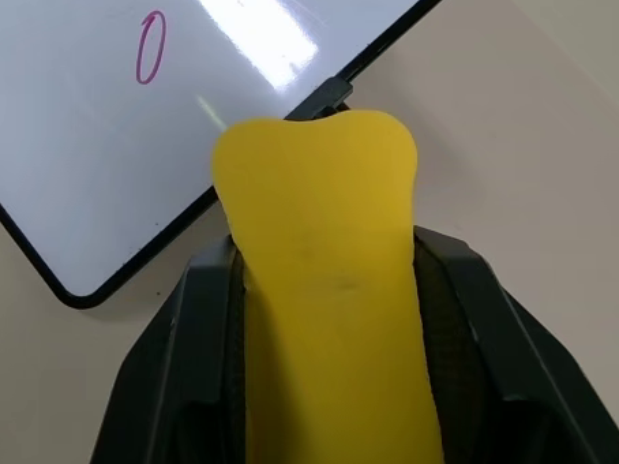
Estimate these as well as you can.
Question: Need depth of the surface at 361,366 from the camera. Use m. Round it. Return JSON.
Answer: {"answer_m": 0.08}

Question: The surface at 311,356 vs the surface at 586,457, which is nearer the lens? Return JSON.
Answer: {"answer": "surface at 586,457"}

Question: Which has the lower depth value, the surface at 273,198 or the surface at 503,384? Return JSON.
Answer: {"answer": "surface at 503,384"}

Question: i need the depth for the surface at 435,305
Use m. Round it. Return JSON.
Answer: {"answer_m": 0.08}

